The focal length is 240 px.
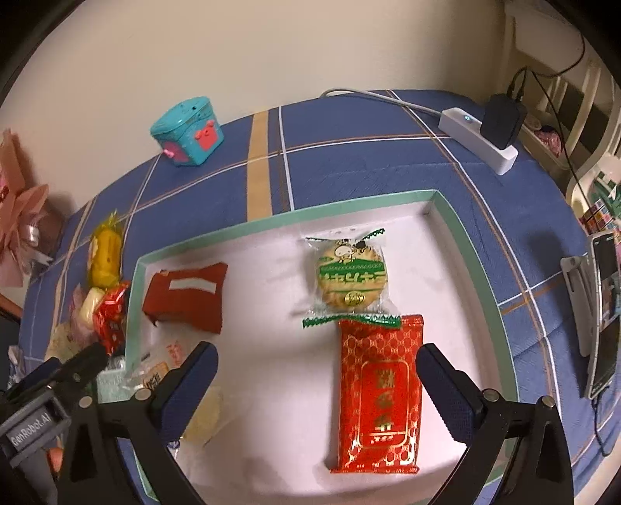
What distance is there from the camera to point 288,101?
1.104ft

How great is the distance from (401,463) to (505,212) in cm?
25.7

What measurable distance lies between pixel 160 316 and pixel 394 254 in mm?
207

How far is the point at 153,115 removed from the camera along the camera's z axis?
28.3cm

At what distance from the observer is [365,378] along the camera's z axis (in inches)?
5.62

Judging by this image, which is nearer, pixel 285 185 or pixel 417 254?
pixel 417 254

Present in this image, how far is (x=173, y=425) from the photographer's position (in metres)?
0.058

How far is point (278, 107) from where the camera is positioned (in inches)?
13.39

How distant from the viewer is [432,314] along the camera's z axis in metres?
0.164

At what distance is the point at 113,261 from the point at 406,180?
1.164 ft

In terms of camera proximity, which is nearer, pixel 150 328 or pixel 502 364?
pixel 502 364

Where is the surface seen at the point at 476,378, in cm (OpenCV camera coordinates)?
(12.2, 8.0, 13.7)

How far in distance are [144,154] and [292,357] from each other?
46.7cm

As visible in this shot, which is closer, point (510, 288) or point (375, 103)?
point (510, 288)

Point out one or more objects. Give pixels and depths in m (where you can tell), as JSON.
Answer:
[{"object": "clear green-edged wrapper", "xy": [351, 278]}, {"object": "clear-wrapped pale snack", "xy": [202, 416]}, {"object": "black plug", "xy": [502, 122]}, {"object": "stand", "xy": [580, 310]}, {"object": "dark red packet", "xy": [186, 301], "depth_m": 0.171}]

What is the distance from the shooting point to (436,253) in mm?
184

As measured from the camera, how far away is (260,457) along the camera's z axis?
0.444 feet

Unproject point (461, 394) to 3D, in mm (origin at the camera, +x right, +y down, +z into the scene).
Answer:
(51, 42, 63)
